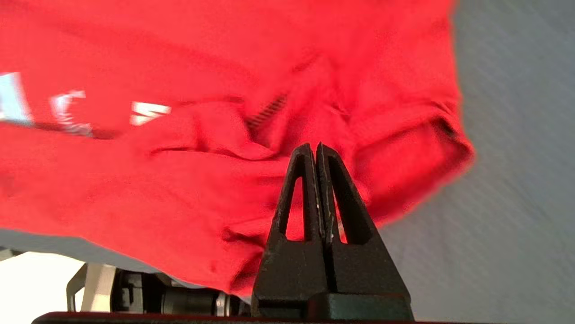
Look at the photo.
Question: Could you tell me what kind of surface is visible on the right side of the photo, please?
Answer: It is a plain, dark grey surface.

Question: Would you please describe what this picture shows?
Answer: The picture shows a bunched red fabric item with white markings on a grey surface, with black gripper fingers in front of it and some dark equipment at the lower left.

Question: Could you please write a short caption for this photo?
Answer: A black gripper is poised over a rumpled red cloth.

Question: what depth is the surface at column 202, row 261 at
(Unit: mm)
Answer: 205 mm

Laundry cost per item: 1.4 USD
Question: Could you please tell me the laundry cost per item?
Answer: The laundry cost per item is 1.4 USD.

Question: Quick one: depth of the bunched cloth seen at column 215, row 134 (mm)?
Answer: 203 mm

